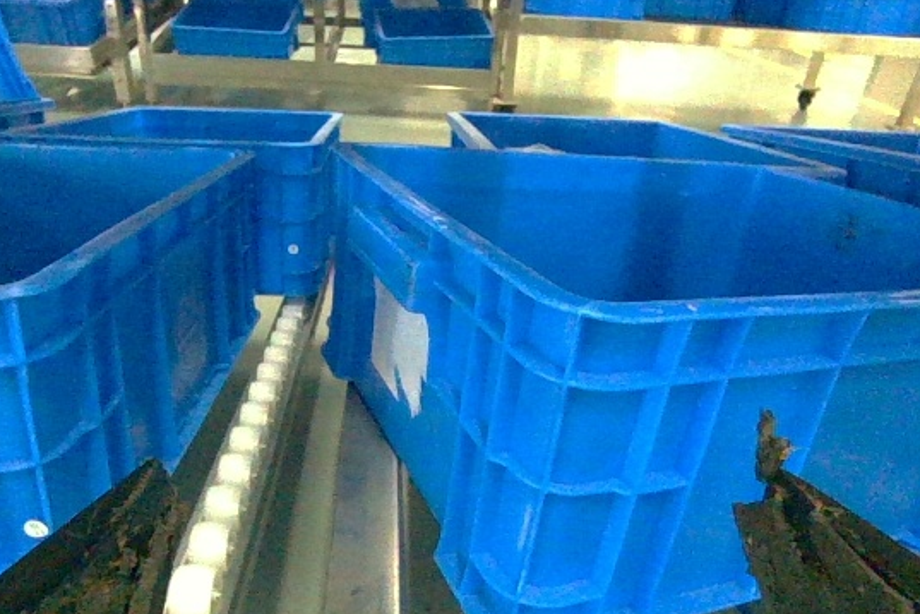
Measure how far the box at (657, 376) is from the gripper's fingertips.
0.163 metres.
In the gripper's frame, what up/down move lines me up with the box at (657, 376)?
0.066 metres down.
